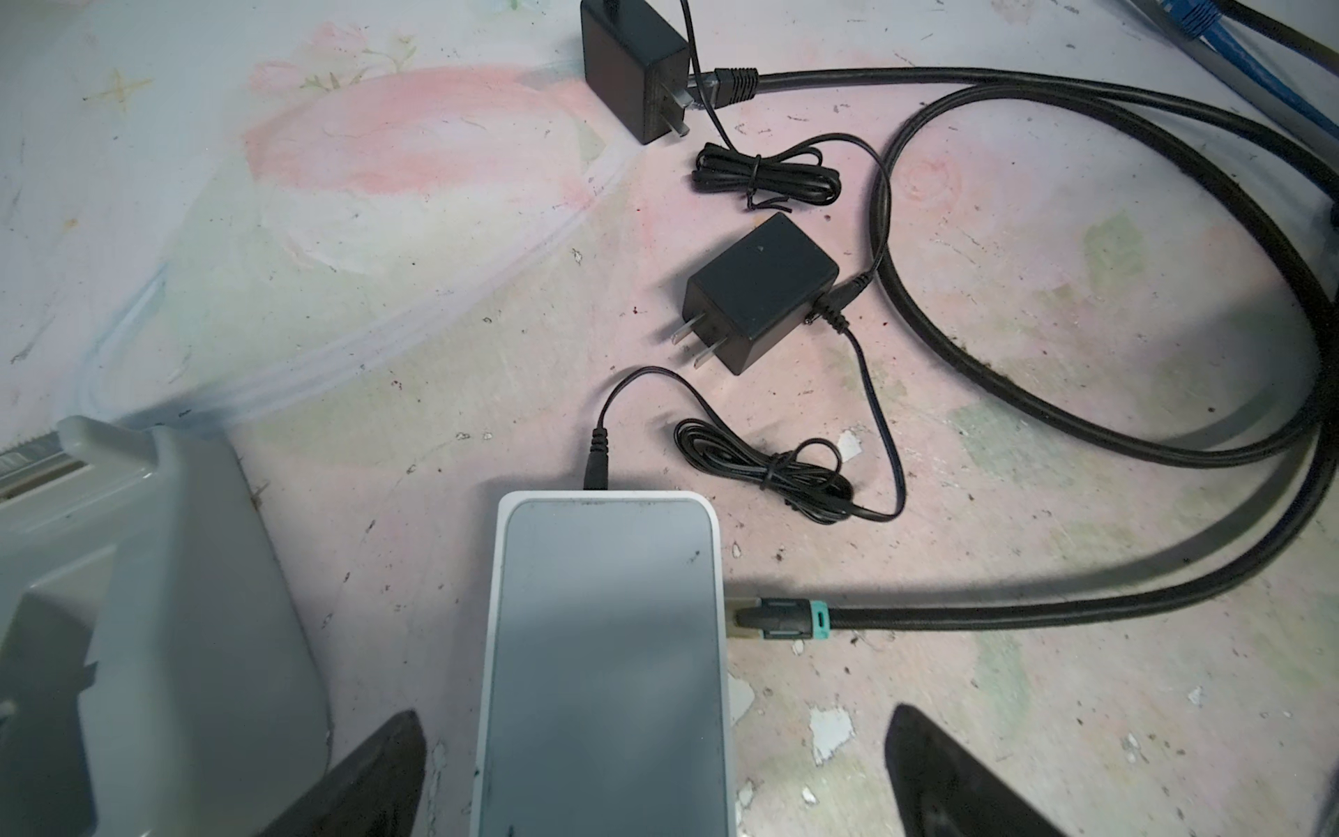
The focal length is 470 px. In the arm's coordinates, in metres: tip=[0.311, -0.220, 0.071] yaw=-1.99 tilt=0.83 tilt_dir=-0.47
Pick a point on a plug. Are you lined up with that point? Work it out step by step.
Plug: pixel (634, 50)
Spot straight below the gripper: (638, 706)
Gap right in the image ≈ -0.004 m
Gap up in the image ≈ 0.237 m
Image right, in the arm's axes = (cos(yaw), sin(yaw)) = (cos(-1.99), sin(-1.99)) = (-0.407, -0.913)
Image up, in the arm's axes = (-sin(yaw), cos(yaw)) = (0.913, -0.407)
Move = gap right * image right + gap up * image up = -0.004 * (-0.407, -0.913) + 0.237 * (0.913, -0.407) = (0.218, -0.093) m
Target = tip + move = (0.311, -0.220) + (0.218, -0.093) = (0.529, -0.313) m
Length of the move = sqrt(0.218^2 + (-0.093)^2) = 0.237 m
Lined up (within 0.02 m)? 0.237 >= 0.02, so no
